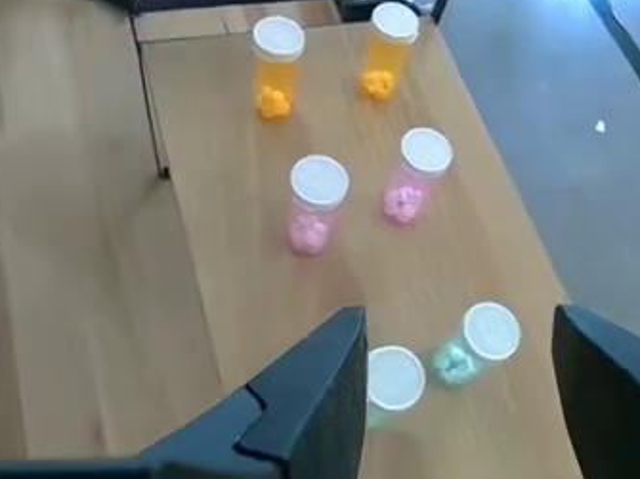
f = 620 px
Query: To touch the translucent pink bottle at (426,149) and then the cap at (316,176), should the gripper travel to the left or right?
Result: left
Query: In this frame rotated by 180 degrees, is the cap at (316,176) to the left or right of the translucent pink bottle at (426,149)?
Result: right
